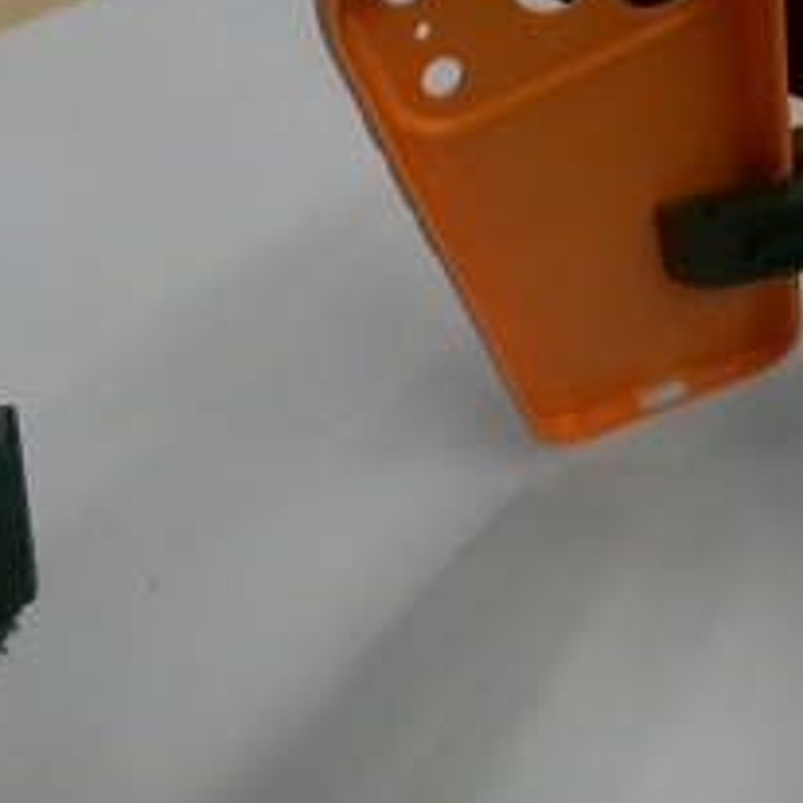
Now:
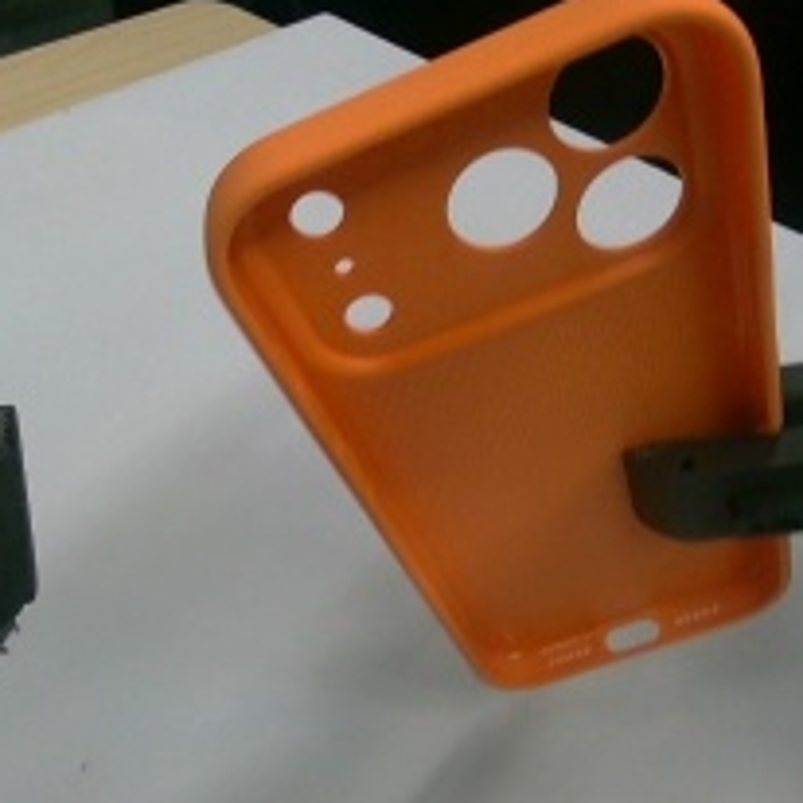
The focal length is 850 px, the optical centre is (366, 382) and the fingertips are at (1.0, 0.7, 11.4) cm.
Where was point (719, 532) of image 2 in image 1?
[737, 276]
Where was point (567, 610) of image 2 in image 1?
[609, 370]
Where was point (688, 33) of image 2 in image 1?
out of view
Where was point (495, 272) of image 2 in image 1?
[547, 34]
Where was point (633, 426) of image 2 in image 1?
[663, 181]
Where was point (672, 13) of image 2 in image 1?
out of view
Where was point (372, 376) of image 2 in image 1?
[445, 137]
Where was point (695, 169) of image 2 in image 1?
out of view
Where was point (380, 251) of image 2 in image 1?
[452, 16]
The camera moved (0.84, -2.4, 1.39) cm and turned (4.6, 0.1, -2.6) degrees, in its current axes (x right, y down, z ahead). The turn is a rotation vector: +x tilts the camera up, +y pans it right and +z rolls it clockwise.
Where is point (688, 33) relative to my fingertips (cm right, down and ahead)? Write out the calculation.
Same point in image 1: out of view, so can't triangulate
Depth by eye ≈ 10.8 cm
Right of the camera = (x − centre x) × depth ÷ focal length = (688 − 366) × 10.8 ÷ 850 = 4.1 cm
Down from the camera = (y − centre y) × depth ÷ focal length = (33 − 382) × 10.8 ÷ 850 = -4.4 cm
From the fingertips = (right, down, depth) − fingertips = (4.1, -4.4, 10.8) − (1.0, 0.7, 11.4) = (3.1, -5.1, -0.6) cm
If I closed now, would that point be between the fingertips? no
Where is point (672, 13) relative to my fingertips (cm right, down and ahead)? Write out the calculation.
Same point in image 1: out of view, so can't triangulate
Depth by eye ≈ 10.5 cm
Right of the camera = (x − centre x) × depth ÷ focal length = (672 − 366) × 10.5 ÷ 850 = 3.8 cm
Down from the camera = (y − centre y) × depth ÷ focal length = (13 − 382) × 10.5 ÷ 850 = -4.6 cm
From the fingertips = (right, down, depth) − fingertips = (3.8, -4.6, 10.5) − (1.0, 0.7, 11.4) = (2.8, -5.3, -0.9) cm
If I closed now, would that point be between the fingertips? no
